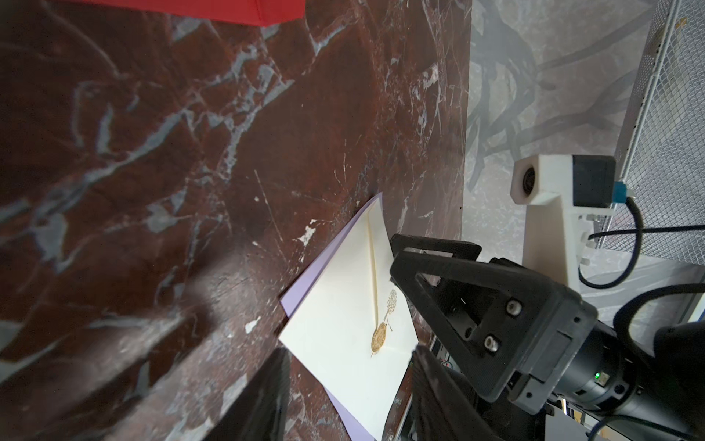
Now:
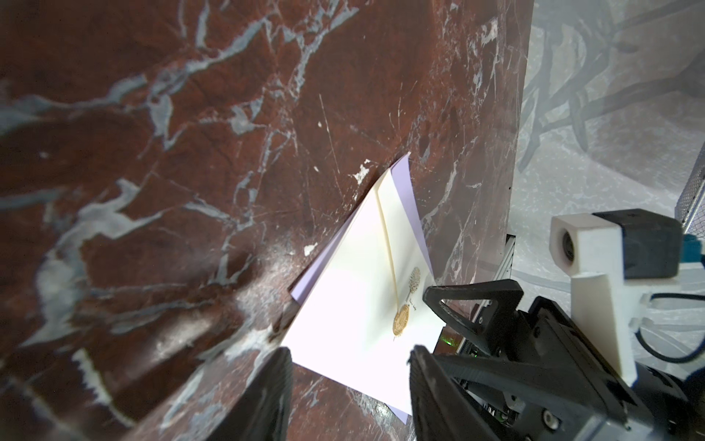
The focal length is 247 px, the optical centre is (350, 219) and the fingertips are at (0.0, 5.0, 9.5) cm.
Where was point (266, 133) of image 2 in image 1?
[193, 222]
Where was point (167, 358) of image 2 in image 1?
out of view
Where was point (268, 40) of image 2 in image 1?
[190, 130]
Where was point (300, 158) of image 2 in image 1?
[235, 237]
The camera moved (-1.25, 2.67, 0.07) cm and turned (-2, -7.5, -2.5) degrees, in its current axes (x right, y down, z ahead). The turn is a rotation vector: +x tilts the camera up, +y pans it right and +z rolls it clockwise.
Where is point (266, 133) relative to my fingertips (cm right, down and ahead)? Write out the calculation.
In image 1: (193, 222)
Lens distortion: small
Corrected for the turn = (193, 222) rotated by (2, 7.5, 2.5) degrees = (235, 208)
Shift in y = 208 - 133 = 75 px
Pixels from centre = 208 - 219 = -11 px
Depth = (focal length · move down - pixels from centre · move ahead) / shift = (247 · 2.67 - (-11) · 0.07) / 75 = (659.49 - (-0.77)) / 75 = 660.26 / 75 = 8.8 cm
Right of the camera ≈ -3.0 cm
Down from the camera ≈ -2.9 cm
From the fingertips = (right, down, depth) - fingertips = (-3.0, -2.9, 8.8) - (0.0, 5.0, 9.5) = (-3.0, -7.9, -0.7) cm
Between the fingers? no
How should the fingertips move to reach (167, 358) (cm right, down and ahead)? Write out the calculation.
In image 1: out of view, so can't triangulate
Estimated depth ≈ 8.4 cm
Right of the camera ≈ -6.2 cm
Down from the camera ≈ 4.4 cm
From the fingertips = (right, down, depth) - fingertips = (-6.2, 4.4, 8.4) - (0.0, 5.0, 9.5) = (-6.2, -0.6, -1.1) cm
Between the fingers? no
